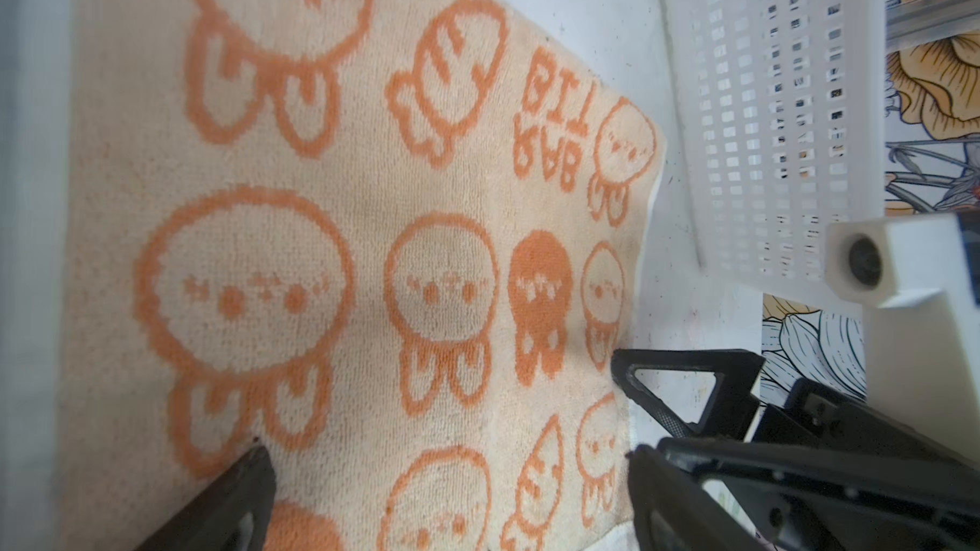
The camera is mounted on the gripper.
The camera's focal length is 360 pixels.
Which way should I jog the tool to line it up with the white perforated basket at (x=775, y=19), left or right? right
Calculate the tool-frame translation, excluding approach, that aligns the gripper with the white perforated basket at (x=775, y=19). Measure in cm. 19.7 to the right; 11.2 up
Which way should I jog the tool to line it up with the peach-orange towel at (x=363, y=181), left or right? left
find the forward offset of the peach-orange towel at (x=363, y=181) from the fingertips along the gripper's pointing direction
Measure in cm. 5.3
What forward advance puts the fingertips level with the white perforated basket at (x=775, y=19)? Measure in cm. 19.2
